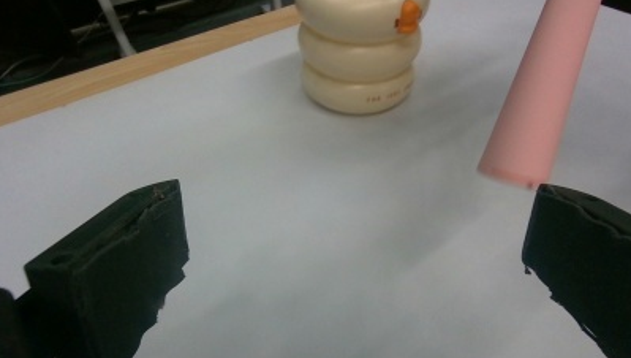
**Question:** Work out how far the cream container at column 359, row 64 is from the camera's viewpoint. Report lengths in cm. A rough figure will do. Just the number.
**Answer:** 26

**Question:** Compute the depth difference, the spot at pixel column 304, row 179 minus the spot at pixel column 165, row 335. Report lengths in cm. A rough figure will do. Just the number.
**Answer:** 7

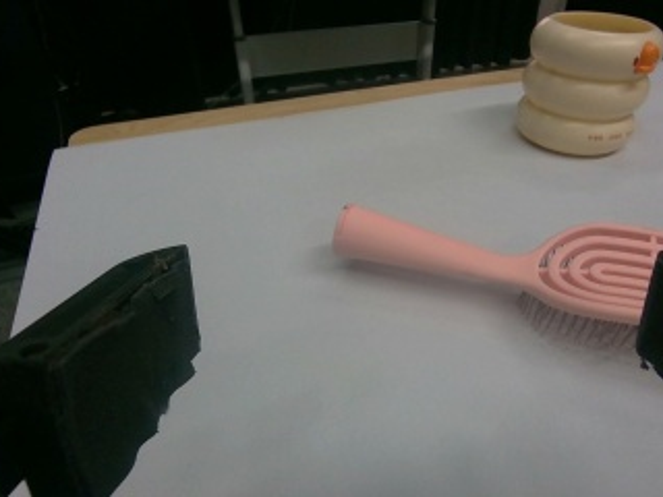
**Question:** Work out how far the spot at pixel column 641, row 135 is from the camera's viewpoint. Report lengths in cm. A rough figure will do. Just the number.
**Answer:** 40

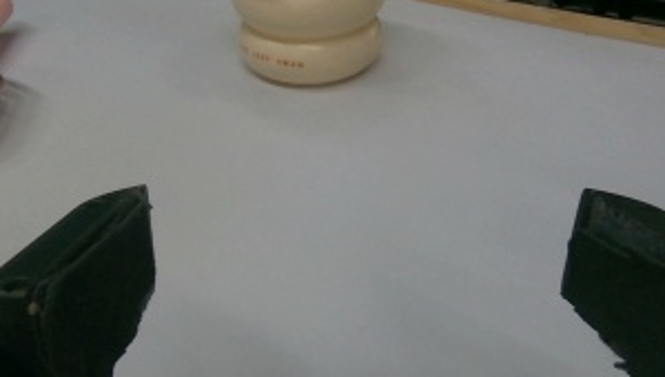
**Question:** Work out how far the spot at pixel column 526, row 38 is from the camera's viewpoint. Report lengths in cm. A rough figure will do. Just the number.
**Answer:** 38

